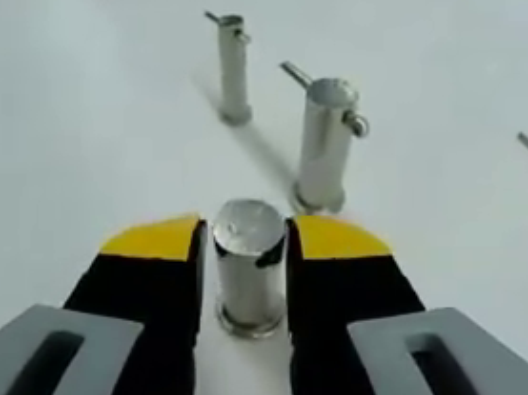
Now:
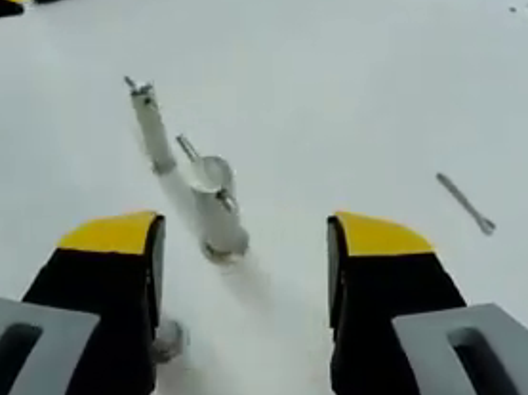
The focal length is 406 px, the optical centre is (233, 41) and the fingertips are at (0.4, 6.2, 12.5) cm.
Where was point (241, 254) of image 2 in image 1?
[334, 211]
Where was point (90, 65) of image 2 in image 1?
[131, 30]
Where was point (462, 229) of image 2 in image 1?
out of view
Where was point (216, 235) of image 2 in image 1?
[311, 187]
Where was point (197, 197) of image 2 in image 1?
[311, 124]
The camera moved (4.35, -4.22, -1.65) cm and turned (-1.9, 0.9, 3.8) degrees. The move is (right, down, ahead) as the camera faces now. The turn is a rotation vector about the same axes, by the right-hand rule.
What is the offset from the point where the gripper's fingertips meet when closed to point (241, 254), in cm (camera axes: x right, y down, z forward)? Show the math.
Match in image 1: (334, 211)
Lens distortion: too large to triangulate
Depth by eye ≈ 19.0 cm
Right of the camera ≈ 0.4 cm
Down from the camera ≈ 11.1 cm
Offset = (right, down, depth) − fingertips = (0.4, 11.1, 19.0) − (0.4, 6.2, 12.5) = (0.0, 4.9, 6.5) cm
Would closing now pinch that exact spot? no
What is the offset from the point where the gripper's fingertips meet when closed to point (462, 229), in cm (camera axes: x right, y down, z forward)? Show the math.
Match in image 1: out of view, so can't triangulate
Depth by eye ≈ 18.1 cm
Right of the camera ≈ 12.7 cm
Down from the camera ≈ 10.4 cm
Offset = (right, down, depth) − fingertips = (12.7, 10.4, 18.1) − (0.4, 6.2, 12.5) = (12.3, 4.2, 5.6) cm
Would closing now pinch that exact spot? no
